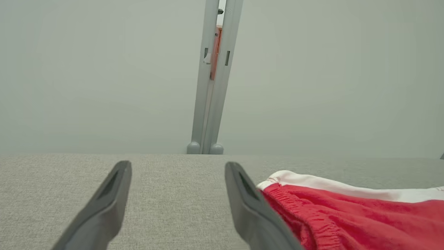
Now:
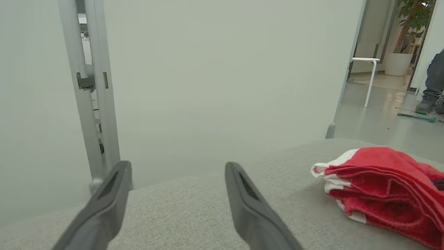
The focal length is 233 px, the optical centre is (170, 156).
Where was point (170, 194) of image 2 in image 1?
[274, 163]
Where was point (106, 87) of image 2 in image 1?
[226, 65]
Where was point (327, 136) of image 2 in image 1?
[442, 157]
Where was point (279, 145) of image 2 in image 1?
[380, 156]
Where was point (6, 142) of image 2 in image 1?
[137, 95]
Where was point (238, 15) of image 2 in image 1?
[376, 10]
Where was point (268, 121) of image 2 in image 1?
[376, 128]
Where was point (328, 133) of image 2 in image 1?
out of view
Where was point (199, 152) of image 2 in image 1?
[292, 141]
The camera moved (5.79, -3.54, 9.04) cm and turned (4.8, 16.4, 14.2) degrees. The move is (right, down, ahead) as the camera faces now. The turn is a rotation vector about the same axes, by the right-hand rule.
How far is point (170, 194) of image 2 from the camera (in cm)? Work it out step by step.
Same point in image 1: (274, 163)
Lens distortion: small
With the camera's turn undone = (274, 163) rotated by (-4.8, -16.4, -14.2) degrees = (203, 165)
Shift in x = 203 − 170 = 33 px
Pixels from centre = 203 − 170 = 33 px
Depth = (focal length × move right − pixels from centre × move ahead) / shift = (233 × 5.79 − 33 × 9.04) / 33 = (1349.07 − 298.32) / 33 = 1050.75 / 33 = 31.8 cm
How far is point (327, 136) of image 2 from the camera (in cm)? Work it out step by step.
Same point in image 1: (442, 157)
Lens distortion: too large to triangulate
Estimated depth ≈ 96.8 cm
